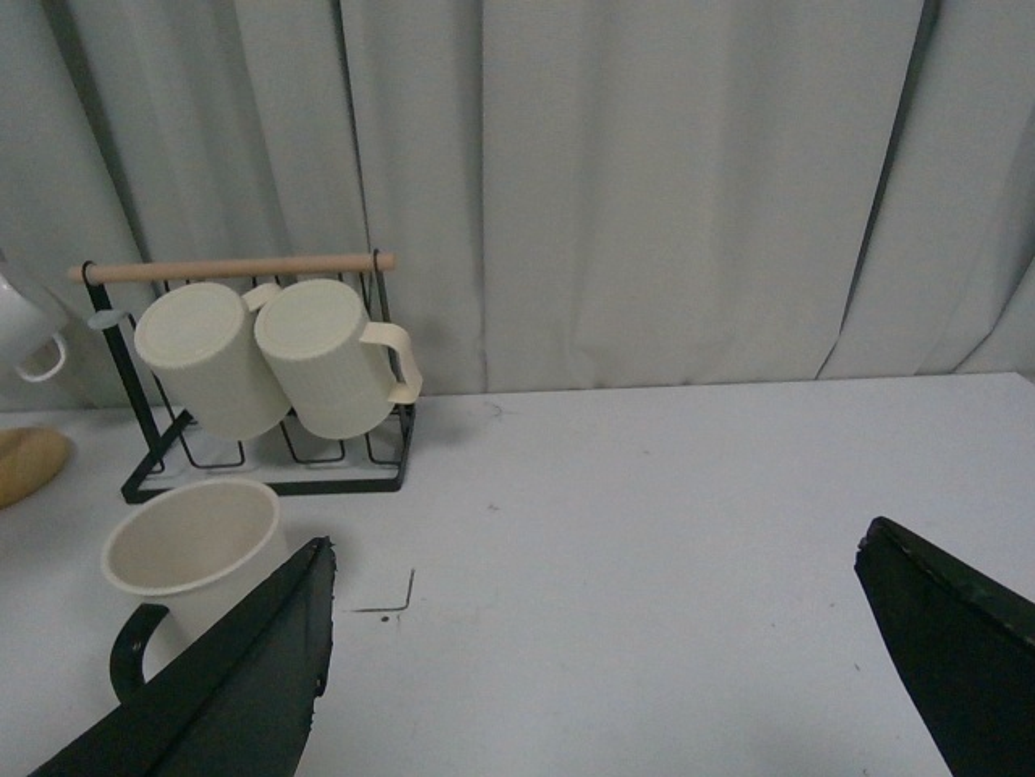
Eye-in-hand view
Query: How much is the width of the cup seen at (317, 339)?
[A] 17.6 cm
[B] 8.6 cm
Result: [B]
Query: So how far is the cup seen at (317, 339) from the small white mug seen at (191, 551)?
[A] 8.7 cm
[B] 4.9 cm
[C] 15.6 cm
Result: [C]
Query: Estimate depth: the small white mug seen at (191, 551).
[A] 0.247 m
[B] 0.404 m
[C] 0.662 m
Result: [B]
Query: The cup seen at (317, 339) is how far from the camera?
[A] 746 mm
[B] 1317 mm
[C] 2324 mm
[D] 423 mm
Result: [D]
